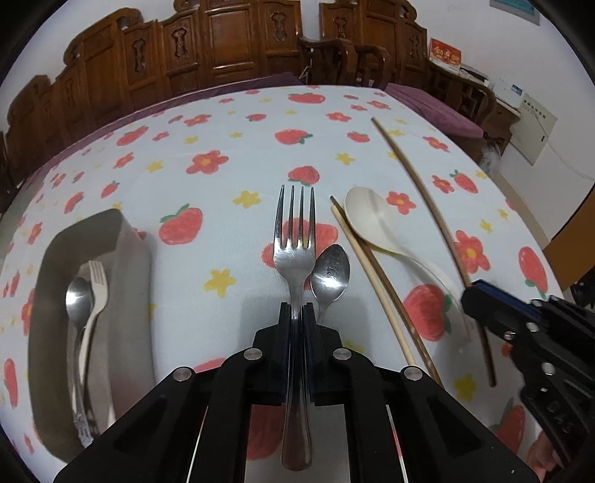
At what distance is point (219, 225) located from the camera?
206 mm

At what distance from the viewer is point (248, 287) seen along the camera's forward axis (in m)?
0.172

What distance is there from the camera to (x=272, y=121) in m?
0.330

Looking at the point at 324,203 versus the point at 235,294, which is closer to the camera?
the point at 235,294

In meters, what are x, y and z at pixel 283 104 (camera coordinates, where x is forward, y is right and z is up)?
(0.379, -0.026, 0.291)

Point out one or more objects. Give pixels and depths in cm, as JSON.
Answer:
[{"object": "steel spoon", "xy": [331, 269], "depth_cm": 16.2}, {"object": "white ladle spoon", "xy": [375, 227], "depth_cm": 18.9}, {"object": "steel utensil tray", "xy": [128, 252], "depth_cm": 13.9}, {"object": "steel fork", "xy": [294, 260], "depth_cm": 14.3}]

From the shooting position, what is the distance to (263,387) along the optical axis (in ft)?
0.220

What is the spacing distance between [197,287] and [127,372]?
0.295 feet

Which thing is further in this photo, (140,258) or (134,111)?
(134,111)

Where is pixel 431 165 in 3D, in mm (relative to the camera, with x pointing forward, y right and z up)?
(280, 200, 129)

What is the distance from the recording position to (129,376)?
3.83 inches

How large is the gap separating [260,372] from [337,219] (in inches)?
6.49

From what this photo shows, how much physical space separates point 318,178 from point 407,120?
30.6 centimetres

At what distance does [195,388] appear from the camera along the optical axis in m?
0.063

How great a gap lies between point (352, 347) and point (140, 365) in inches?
5.92

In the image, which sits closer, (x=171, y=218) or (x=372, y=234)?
(x=372, y=234)

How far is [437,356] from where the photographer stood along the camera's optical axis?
0.141 meters

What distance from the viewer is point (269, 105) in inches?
14.72
